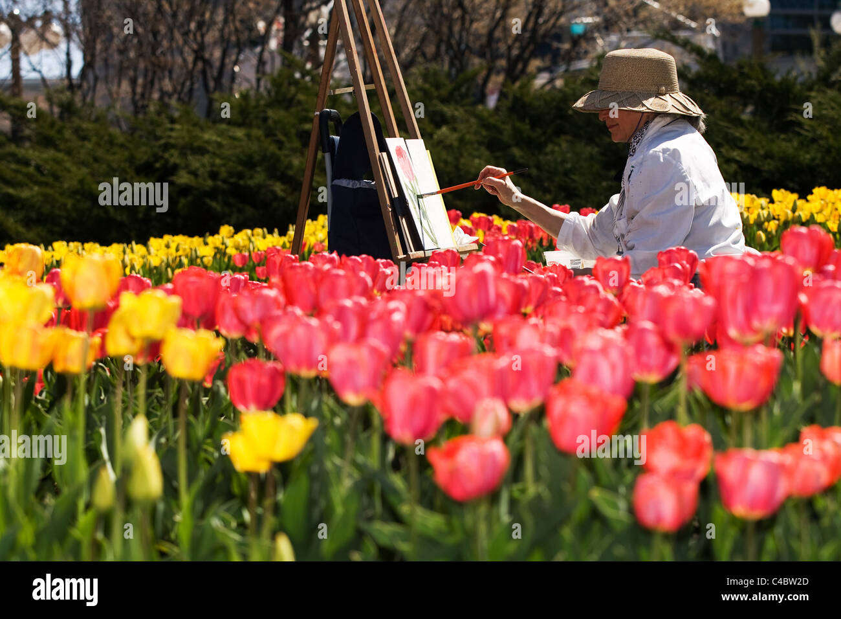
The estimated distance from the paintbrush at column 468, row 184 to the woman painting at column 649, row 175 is 58 cm.
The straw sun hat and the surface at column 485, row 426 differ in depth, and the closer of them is the surface at column 485, row 426.
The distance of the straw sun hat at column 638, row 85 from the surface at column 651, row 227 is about 47 cm.
